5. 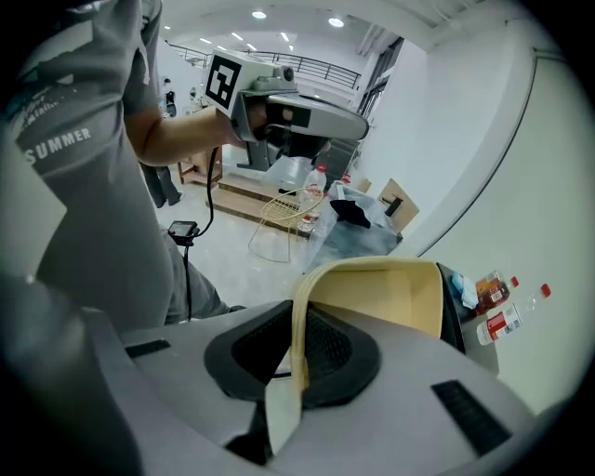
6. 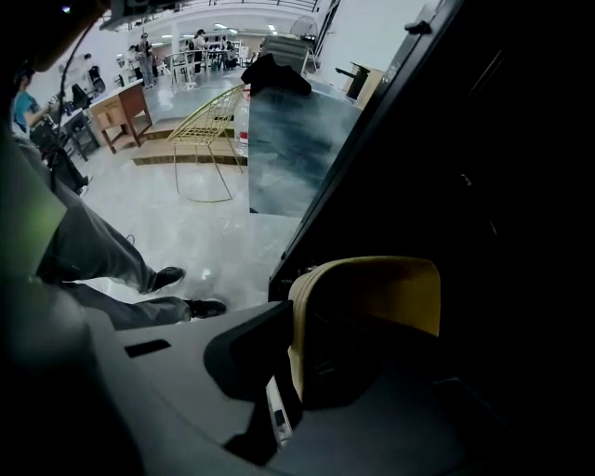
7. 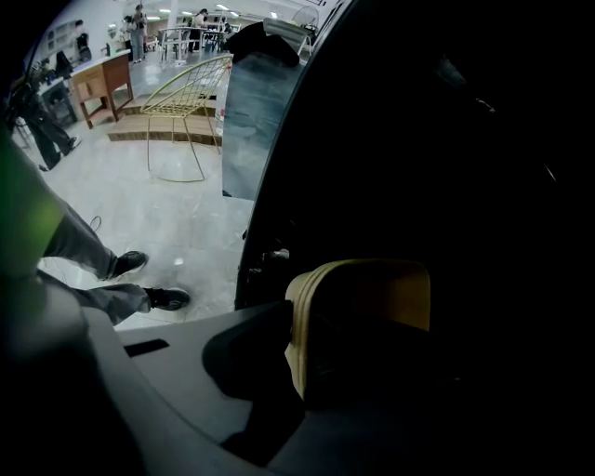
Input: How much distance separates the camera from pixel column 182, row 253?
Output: 0.63 m
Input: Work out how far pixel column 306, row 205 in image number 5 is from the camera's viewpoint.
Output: 1.45 m
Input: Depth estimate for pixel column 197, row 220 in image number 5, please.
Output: 1.40 m
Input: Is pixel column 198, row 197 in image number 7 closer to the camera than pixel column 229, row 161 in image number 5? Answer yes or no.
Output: yes
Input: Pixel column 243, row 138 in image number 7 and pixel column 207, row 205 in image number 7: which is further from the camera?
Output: pixel column 207, row 205 in image number 7
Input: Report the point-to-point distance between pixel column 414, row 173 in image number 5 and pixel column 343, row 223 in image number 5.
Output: 0.78 m
